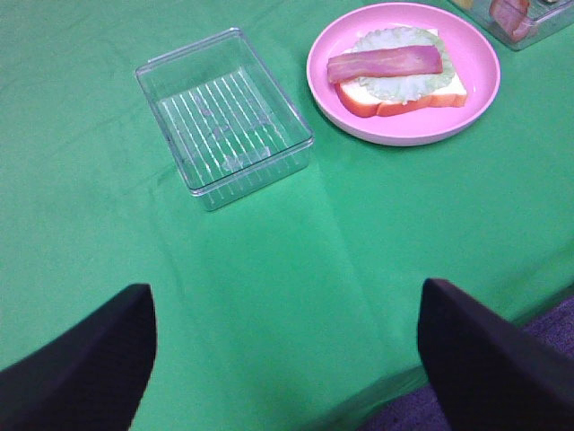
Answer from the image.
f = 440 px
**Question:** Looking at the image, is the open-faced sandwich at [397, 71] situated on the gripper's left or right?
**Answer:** right

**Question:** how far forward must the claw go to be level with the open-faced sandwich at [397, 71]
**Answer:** 16.1 in

